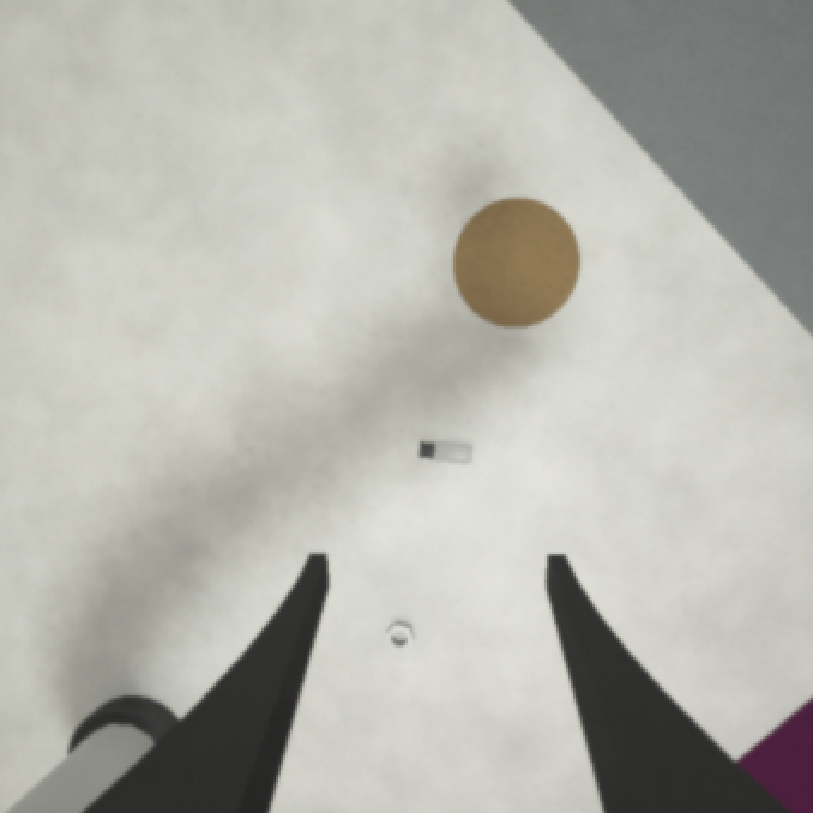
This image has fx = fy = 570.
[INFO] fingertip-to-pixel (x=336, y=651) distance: 349 millimetres
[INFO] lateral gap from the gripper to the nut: Left by 32 millimetres
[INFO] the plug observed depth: 427 millimetres
